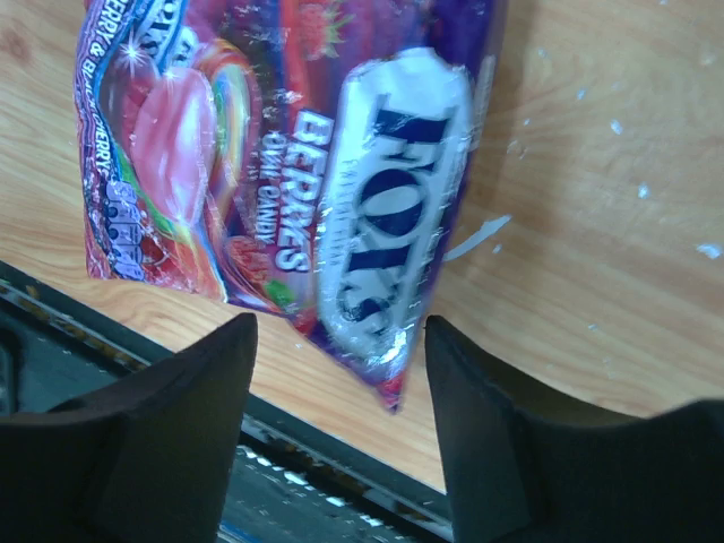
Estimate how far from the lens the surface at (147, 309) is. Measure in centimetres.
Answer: The surface at (147, 309) sits about 21.6 centimetres away.
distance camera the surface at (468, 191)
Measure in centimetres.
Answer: That's 14.7 centimetres.
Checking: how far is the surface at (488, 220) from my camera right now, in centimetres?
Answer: 14.8 centimetres or so.
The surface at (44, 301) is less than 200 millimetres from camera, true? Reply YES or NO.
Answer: NO.
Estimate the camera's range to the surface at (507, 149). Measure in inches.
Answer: Roughly 5.5 inches from the viewpoint.
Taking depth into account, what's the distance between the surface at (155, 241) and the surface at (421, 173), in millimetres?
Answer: The distance is about 107 millimetres.
